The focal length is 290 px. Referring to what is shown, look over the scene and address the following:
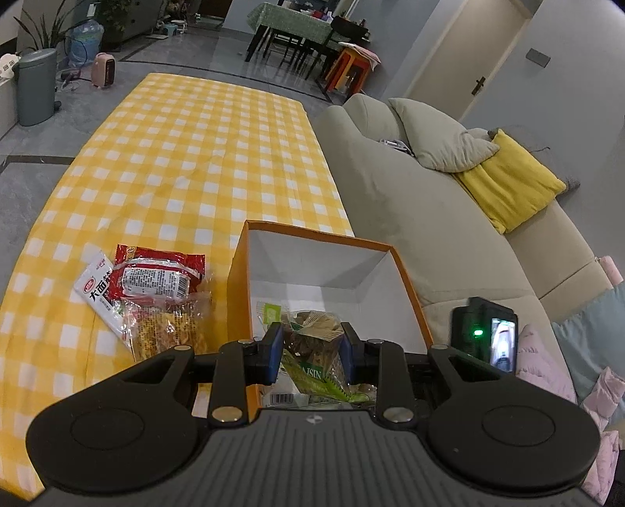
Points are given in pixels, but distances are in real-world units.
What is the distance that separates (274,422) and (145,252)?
13.03 inches

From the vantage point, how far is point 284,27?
7.637 ft

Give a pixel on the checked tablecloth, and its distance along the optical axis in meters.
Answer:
(188, 164), 0.516 meters

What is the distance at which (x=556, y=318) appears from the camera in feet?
2.460

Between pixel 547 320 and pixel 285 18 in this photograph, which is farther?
pixel 285 18

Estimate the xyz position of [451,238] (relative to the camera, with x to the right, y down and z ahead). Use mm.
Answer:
(393, -61, 757)

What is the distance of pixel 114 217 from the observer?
0.369 meters

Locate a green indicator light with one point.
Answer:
[477, 332]

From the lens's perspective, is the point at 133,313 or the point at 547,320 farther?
the point at 547,320

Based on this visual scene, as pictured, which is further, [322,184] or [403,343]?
[322,184]

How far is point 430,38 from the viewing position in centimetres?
186.4

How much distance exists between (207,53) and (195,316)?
331.1 cm

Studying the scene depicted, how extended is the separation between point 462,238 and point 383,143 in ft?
1.663

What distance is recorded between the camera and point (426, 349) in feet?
1.046

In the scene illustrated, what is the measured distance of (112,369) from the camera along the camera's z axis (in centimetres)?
25.2

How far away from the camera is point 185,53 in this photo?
2.220 m

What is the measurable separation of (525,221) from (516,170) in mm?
211

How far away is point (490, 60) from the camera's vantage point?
2021 mm

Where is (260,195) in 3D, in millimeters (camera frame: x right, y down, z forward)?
(-98, -124, 541)

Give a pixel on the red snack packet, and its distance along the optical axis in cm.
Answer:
(156, 279), 29.6 cm
